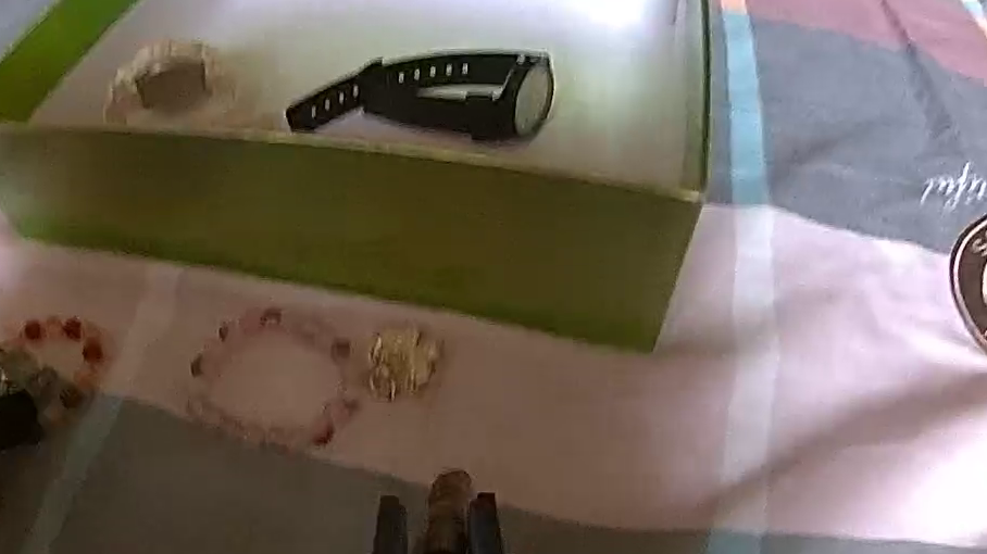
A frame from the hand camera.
Prompt: Check whether the gold charm at (403,361) measures more than 6 centimetres from side to side. (yes/no)
Response: no

Prompt: What's the straight distance from the black watch at (439,97) over to the green box at (341,226)? Answer in cm. Round it. Spell it out.
Response: nine centimetres

Prompt: I'm trying to tell which is farther from the camera, the black watch at (439,97) or the gold charm at (403,361).
Response: the black watch

